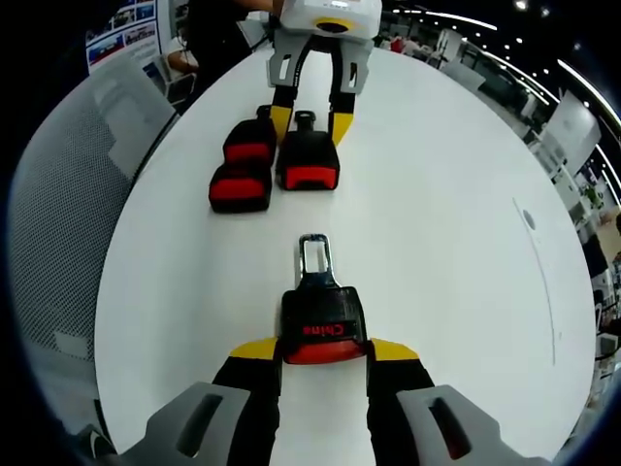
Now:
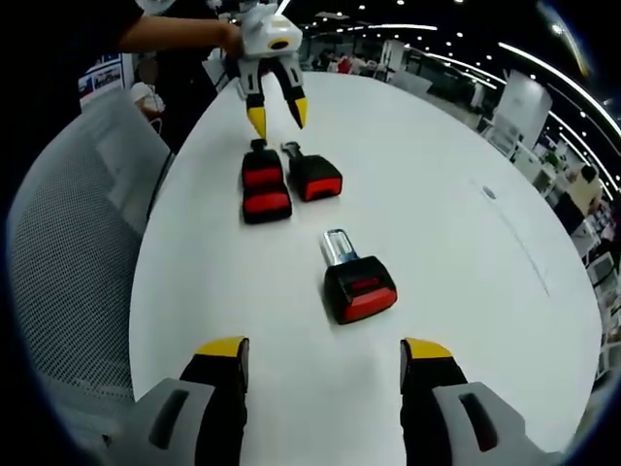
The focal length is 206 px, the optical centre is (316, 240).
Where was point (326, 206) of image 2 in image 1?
[316, 201]
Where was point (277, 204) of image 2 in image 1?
[248, 193]
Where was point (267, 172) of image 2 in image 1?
[254, 147]
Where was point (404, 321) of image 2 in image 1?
hidden
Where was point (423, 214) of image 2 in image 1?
[444, 231]
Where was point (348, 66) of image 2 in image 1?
[401, 47]
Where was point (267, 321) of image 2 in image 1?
[207, 333]
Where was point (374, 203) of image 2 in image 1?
[382, 205]
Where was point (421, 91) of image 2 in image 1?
[473, 86]
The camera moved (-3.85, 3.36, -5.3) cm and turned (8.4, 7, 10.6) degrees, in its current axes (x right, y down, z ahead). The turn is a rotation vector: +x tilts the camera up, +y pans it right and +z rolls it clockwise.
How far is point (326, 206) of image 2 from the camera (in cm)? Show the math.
Same point in image 1: (316, 201)
Lens distortion: small
Without the rotation = (316, 201) rotated by (-8.4, -7, -10.6) degrees = (287, 234)
Parallax in x = 287 - 326 = -39 px
Pixels from centre = 287 - 316 = -29 px
Depth = (focal length * move right - pixels from centre * move ahead) / parallax = (206 * (-3.85) - (-29) * (-5.3)) / (-39) = (-793.1 - 153.7) / (-39) = -946.8 / (-39) = 24.3 cm
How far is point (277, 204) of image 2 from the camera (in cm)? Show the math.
Same point in image 1: (248, 193)
Lens distortion: small
Without the rotation = (248, 193) rotated by (-8.4, -7, -10.6) degrees = (215, 238)
Parallax in x = 215 - 277 = -62 px
Pixels from centre = 215 - 316 = -101 px
Depth = (focal length * move right - pixels from centre * move ahead) / parallax = (206 * (-3.85) - (-101) * (-5.3)) / (-62) = (-793.1 - 535.3) / (-62) = -1328.4 / (-62) = 21.4 cm
